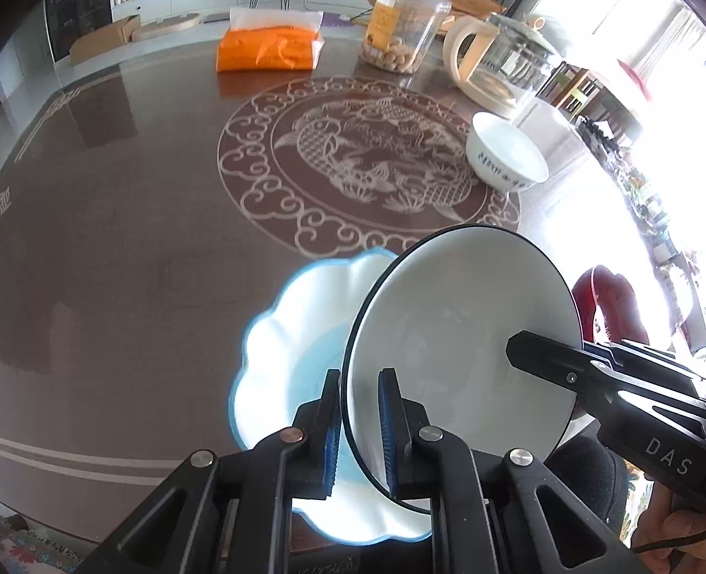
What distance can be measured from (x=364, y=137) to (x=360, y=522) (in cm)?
34.3

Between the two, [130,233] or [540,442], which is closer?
[540,442]

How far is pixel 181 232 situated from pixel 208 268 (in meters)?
0.045

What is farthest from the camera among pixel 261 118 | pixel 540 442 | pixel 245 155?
pixel 261 118

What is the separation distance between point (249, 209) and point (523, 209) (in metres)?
0.317

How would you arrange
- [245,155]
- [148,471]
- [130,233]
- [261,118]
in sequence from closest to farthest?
[148,471] < [130,233] < [245,155] < [261,118]

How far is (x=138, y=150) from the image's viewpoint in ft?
0.756

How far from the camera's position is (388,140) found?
0.997ft

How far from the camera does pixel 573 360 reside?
0.095 meters

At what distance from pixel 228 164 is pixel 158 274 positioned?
0.122 meters

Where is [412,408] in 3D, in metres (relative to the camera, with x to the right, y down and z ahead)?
(0.019, 0.038, 0.085)

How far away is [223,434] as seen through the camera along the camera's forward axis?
164 millimetres

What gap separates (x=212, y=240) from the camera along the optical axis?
0.699 feet

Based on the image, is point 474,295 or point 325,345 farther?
point 325,345

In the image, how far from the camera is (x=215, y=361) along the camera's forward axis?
18.1cm

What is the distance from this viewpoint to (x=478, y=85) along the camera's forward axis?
0.393 metres

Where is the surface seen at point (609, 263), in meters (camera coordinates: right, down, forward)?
(0.422, -0.047, 0.348)

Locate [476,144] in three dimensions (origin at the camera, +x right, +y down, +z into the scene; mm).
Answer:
(133, -157, 272)

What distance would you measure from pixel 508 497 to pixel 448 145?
372mm

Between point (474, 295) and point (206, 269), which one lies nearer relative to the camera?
point (474, 295)

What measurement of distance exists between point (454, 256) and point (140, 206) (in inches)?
10.26

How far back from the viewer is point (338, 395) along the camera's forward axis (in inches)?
3.76

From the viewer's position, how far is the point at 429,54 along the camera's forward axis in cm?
47.6
